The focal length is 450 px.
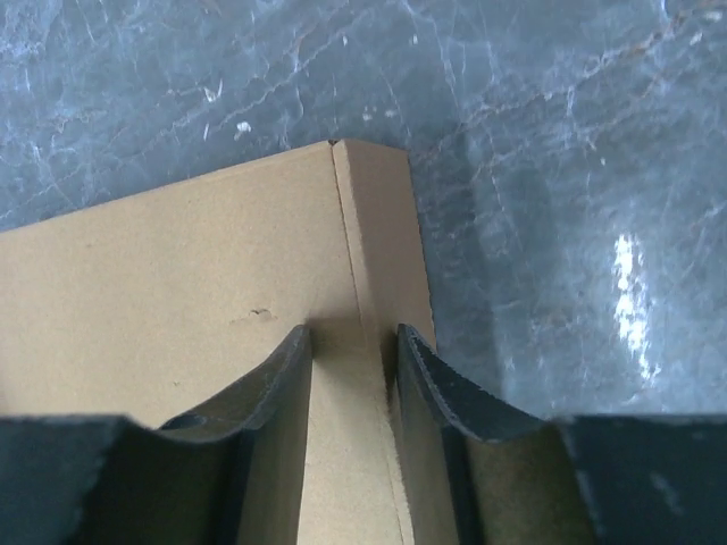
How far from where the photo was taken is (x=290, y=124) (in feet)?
0.664

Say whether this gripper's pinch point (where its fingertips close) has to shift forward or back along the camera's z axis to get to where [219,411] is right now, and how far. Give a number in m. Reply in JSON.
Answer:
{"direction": "back", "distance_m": 0.070}

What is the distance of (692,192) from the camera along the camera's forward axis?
5.79 inches

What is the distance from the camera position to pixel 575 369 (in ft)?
0.562

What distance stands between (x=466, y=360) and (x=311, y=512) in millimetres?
85

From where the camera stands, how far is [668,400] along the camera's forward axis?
16.0 centimetres

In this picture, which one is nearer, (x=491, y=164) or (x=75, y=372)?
(x=491, y=164)

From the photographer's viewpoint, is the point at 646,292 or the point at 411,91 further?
the point at 411,91

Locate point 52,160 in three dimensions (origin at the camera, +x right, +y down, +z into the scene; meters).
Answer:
(-0.191, -0.070, 0.271)

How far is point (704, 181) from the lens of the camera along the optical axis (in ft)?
0.477

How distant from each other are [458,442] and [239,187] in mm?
112

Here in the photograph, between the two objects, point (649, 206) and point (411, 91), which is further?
point (411, 91)

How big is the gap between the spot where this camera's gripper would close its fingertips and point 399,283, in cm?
2.5

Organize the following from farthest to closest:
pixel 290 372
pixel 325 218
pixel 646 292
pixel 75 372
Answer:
pixel 75 372, pixel 646 292, pixel 325 218, pixel 290 372

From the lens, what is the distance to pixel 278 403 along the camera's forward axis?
3.40 inches

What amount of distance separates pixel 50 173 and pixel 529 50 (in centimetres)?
28.0

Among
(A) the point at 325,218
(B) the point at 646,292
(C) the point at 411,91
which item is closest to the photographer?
(A) the point at 325,218

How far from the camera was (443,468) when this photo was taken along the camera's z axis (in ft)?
0.232

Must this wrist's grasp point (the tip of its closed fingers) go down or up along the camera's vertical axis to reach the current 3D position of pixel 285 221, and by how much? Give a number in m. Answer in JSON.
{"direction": "up", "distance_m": 0.037}

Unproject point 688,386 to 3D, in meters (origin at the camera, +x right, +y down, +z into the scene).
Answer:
(0.117, 0.040, 0.157)

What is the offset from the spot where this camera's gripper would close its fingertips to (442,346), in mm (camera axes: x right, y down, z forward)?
(37, 11, 42)

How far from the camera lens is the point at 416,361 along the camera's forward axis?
0.110 m

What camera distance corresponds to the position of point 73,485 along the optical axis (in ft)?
0.102

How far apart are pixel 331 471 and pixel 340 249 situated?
0.256ft

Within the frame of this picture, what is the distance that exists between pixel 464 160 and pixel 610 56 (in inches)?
2.33

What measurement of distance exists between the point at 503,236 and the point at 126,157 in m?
0.207

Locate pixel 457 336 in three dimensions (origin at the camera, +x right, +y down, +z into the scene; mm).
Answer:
(40, 27, 188)
